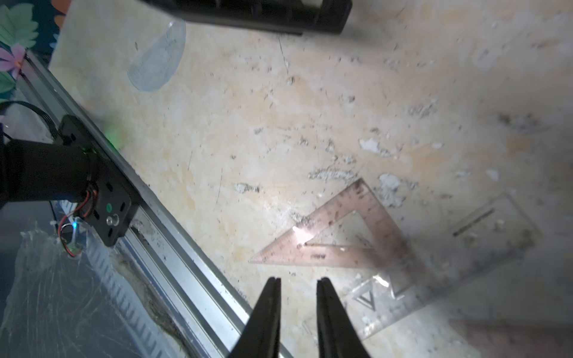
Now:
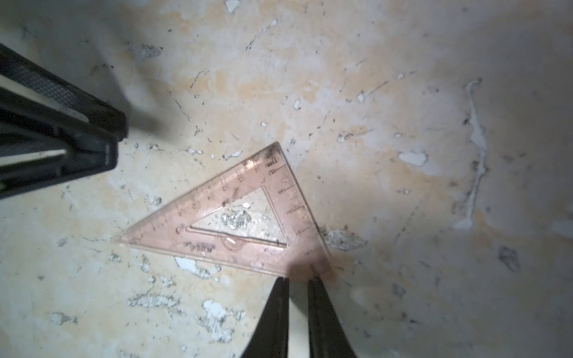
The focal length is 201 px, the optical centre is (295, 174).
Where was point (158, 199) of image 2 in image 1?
[352, 97]
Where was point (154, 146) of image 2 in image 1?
[355, 59]
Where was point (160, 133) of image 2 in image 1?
[363, 50]
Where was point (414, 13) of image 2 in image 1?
out of view
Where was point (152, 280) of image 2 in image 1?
[334, 158]
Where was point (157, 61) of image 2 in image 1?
out of view
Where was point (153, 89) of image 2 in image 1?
[362, 19]
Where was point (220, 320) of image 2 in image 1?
[393, 189]
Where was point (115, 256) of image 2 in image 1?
[303, 140]
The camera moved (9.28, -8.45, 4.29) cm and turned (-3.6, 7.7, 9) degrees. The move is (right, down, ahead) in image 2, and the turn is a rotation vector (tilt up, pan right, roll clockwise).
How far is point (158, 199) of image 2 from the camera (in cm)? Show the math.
Match in image 1: (352, 97)
Lens distortion: small
Without the rotation = (352, 97) rotated by (3.6, -7.7, -9) degrees = (311, 78)
Parallax in x = 311 - 158 = 153 px
Pixels from centre = 311 - 295 = 16 px
Depth = (focal length * move right - pixels from centre * move ahead) / parallax = (201 * 9.28 - 16 * 4.29) / 153 = (1865.28 - 68.64) / 153 = 1796.64 / 153 = 11.7 cm
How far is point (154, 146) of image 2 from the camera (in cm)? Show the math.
Match in image 1: (355, 59)
Lens distortion: small, but non-square pixels can throw off triangulation
Estimated depth: about 11.4 cm
